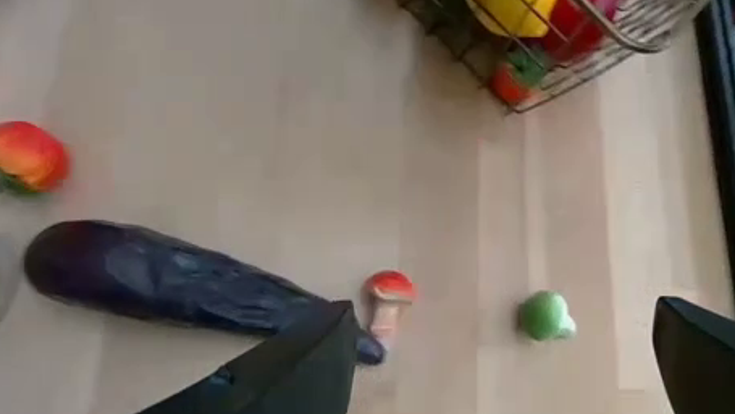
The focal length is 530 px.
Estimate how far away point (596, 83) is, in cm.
38.8
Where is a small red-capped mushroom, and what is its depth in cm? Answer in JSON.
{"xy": [383, 303], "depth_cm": 28.3}
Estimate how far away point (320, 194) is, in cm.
30.1
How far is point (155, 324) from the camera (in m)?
0.26
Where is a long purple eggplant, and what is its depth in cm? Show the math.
Pixel: (176, 283)
Endpoints: (168, 320), (184, 242)
Apparent span = √((184 − 168)² + (320 − 242)²) = 80 px
Physical span ≈ 3.5 cm
Depth = focal length × physical span ÷ apparent span = 530 × 3.5 ÷ 80 = 23.2 cm
